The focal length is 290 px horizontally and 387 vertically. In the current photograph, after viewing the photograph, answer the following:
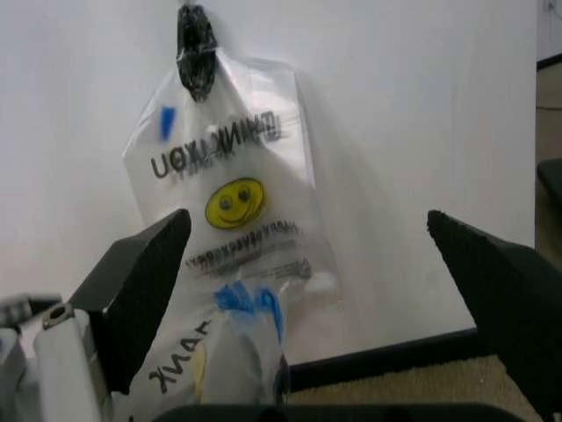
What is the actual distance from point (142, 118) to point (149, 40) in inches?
3.96

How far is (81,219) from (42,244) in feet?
0.390

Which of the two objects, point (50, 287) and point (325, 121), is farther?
point (50, 287)

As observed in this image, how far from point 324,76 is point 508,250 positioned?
423 millimetres

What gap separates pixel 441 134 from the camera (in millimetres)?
472

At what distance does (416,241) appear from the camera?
52.2 centimetres

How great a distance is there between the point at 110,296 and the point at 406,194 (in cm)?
51.1

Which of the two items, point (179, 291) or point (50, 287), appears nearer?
point (179, 291)

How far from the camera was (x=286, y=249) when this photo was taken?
1.686 feet

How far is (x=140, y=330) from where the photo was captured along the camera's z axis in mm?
82

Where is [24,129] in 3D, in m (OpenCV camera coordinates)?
(-0.499, -0.122, 0.559)

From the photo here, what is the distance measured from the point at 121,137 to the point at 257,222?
0.945 ft

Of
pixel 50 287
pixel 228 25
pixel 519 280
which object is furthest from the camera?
pixel 50 287

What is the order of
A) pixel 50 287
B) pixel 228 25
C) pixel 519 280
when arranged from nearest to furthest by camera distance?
pixel 519 280
pixel 228 25
pixel 50 287

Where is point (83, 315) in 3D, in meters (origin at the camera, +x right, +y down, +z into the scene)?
(-0.046, 0.018, 0.068)

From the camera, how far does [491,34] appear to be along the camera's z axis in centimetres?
42.9

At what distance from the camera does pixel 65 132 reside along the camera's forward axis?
550mm

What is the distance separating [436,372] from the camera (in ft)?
1.860

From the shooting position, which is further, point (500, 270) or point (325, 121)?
point (325, 121)

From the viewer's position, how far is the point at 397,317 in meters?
0.565

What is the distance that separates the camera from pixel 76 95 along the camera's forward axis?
52.8 cm

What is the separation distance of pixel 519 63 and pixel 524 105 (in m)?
0.050

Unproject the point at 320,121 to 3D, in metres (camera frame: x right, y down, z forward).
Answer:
(0.073, -0.116, 0.488)
